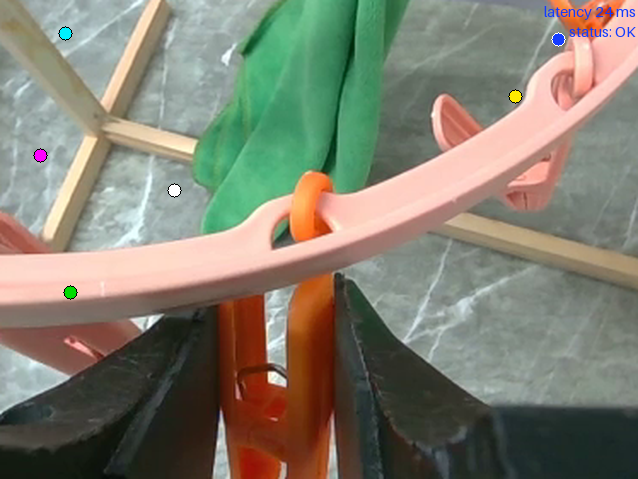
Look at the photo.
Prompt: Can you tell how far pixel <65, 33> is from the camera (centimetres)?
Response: 60.6 cm.

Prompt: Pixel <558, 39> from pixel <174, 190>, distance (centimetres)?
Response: 34.6 cm.

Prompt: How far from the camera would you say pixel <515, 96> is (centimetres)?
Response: 55.0 cm.

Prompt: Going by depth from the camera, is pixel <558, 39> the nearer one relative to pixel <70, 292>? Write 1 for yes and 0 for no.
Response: 0

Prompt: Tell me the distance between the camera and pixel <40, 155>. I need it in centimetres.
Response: 56.8 cm.

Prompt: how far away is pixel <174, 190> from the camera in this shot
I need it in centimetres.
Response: 54.8 cm.

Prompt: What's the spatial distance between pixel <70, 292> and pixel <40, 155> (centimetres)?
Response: 51.8 cm.

